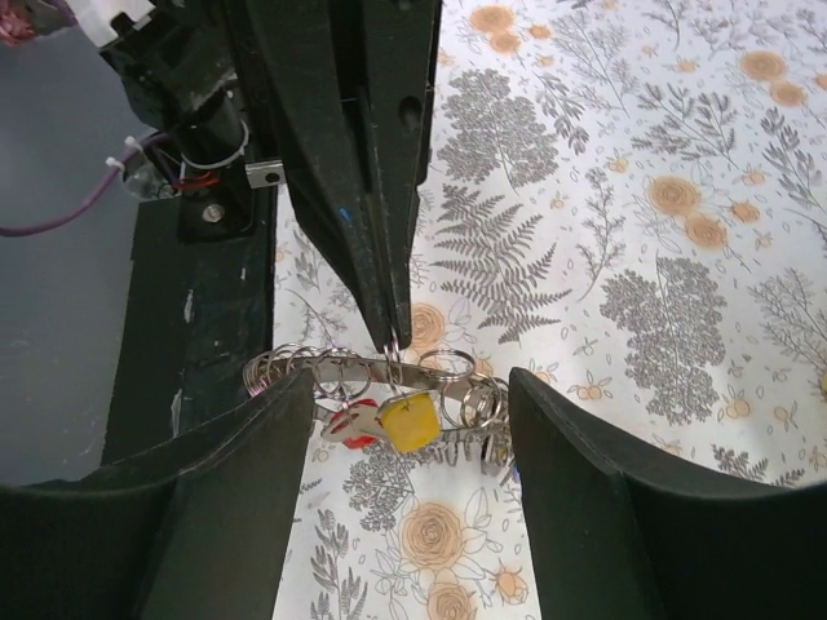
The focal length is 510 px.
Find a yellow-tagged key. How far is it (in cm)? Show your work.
Pixel: (408, 416)
Endpoints: (385, 431), (436, 412)
Size in pixels = sqrt((436 - 385)^2 + (431 - 412)^2) = 54 px
Real size ≈ 2.2 cm
Depth = focal length * real size / size in pixels = 510 * 2.2 / 54 = 20.8 cm
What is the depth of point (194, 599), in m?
0.073
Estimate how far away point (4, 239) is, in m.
0.470
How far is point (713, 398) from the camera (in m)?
0.342
